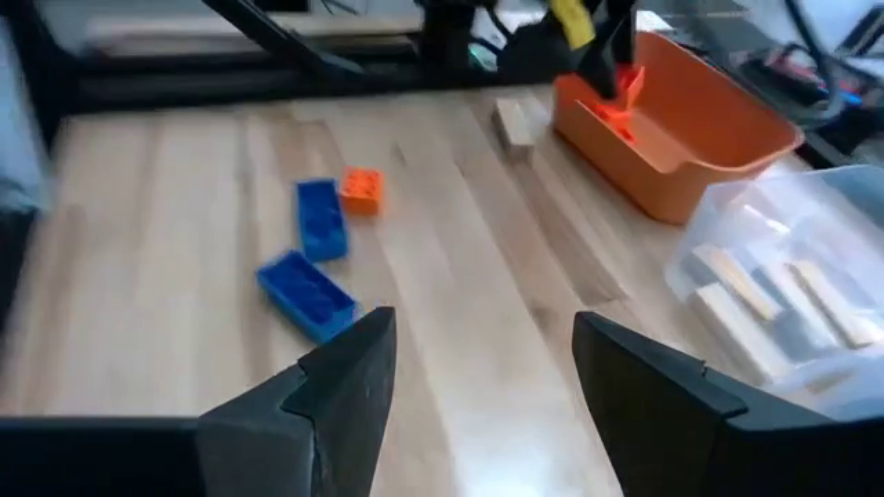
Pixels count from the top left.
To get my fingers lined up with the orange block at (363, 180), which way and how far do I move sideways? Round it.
3 inches left, approximately.

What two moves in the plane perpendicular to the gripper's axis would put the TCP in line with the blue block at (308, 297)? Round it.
Go 4 inches left and 3 inches down.

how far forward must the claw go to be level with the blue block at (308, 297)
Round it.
It's 6 inches.

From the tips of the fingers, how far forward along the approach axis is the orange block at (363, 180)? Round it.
I'd say 10 inches.

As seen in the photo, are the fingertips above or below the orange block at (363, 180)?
In the photo, the fingertips are below the orange block at (363, 180).

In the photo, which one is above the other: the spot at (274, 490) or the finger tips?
The finger tips appear above the spot at (274, 490) in the photo.

